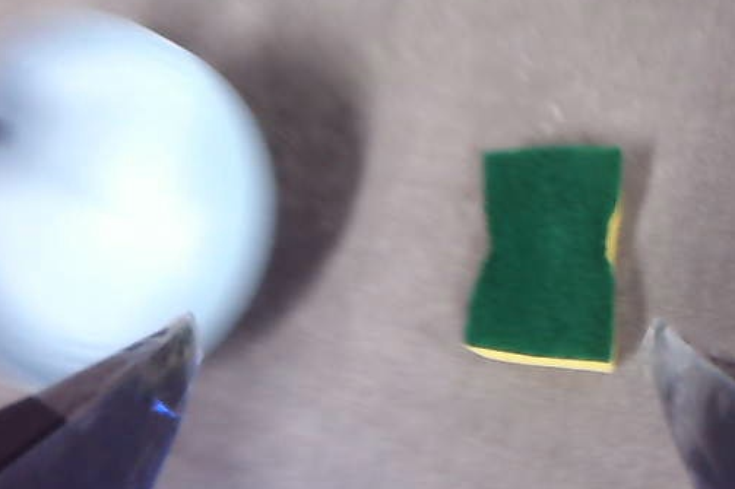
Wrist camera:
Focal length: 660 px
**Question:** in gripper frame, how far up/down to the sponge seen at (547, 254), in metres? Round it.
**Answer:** The up/down move of the end effector in its own frame that lines it up with the sponge seen at (547, 254) is 0.05 m down.

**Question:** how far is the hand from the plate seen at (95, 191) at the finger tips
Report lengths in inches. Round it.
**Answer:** I estimate 13 in.

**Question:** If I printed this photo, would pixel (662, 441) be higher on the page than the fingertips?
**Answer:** No.

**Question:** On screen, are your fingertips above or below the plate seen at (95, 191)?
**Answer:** The fingertips appear below the plate seen at (95, 191) in the photo.

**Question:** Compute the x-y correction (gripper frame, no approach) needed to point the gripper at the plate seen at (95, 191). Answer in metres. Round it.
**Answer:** To center the plate seen at (95, 191) on the tool axis, the gripper moves 0.20 m to the left and 0.06 m down.

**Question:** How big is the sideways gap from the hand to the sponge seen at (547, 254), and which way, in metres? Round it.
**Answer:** For the sponge seen at (547, 254): 0.05 m to the right.

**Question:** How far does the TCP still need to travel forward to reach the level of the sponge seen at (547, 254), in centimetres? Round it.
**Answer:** The sponge seen at (547, 254): 15 cm.

